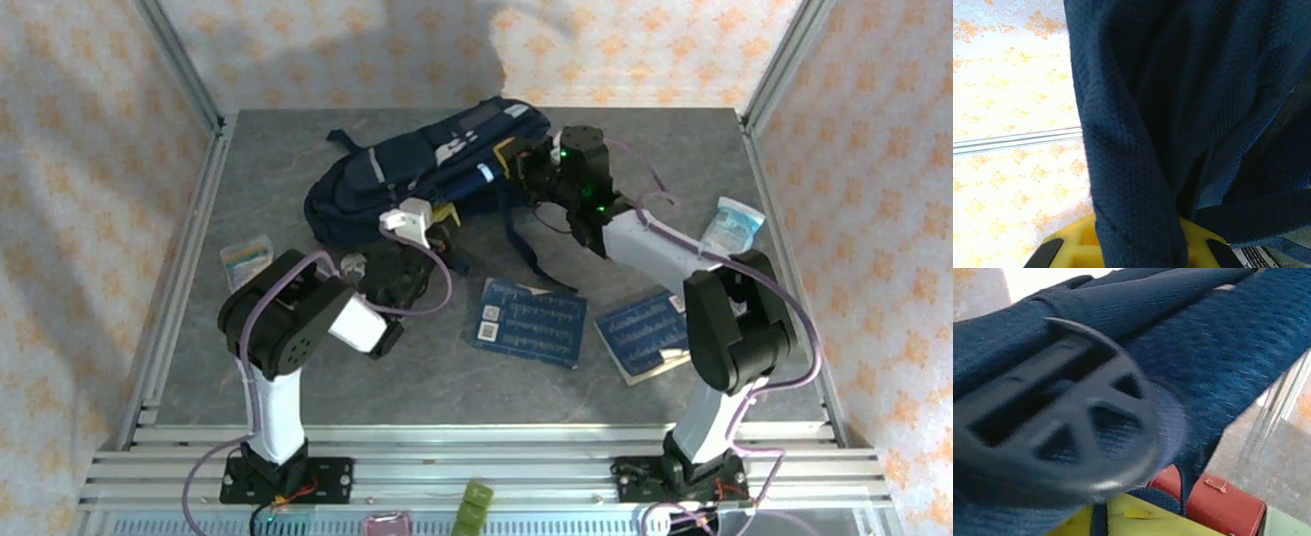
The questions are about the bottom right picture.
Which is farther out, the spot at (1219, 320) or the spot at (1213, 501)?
The spot at (1213, 501).
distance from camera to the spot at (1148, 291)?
94 mm.
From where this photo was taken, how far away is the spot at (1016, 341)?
67 mm.
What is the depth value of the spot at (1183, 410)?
67 mm.
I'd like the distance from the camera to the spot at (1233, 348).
75 mm.
